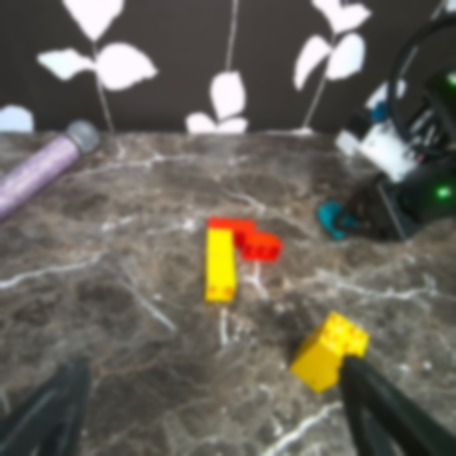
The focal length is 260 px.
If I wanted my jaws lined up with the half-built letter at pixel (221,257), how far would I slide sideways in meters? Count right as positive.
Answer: 0.013
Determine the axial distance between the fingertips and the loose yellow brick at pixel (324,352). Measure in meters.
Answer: 0.077
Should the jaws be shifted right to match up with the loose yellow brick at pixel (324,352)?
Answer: Yes.
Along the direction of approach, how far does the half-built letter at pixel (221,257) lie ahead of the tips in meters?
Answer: 0.189
